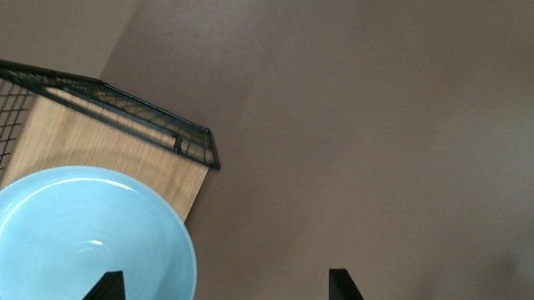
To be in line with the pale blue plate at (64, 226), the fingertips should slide 14.2 cm to the left.
